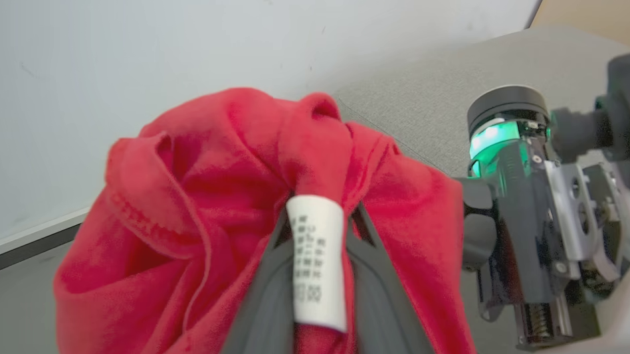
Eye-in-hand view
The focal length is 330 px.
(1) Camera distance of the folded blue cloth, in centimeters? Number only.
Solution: Not in frame.
(2) Range to the label, in centimeters? Number only.
Solution: 7.4
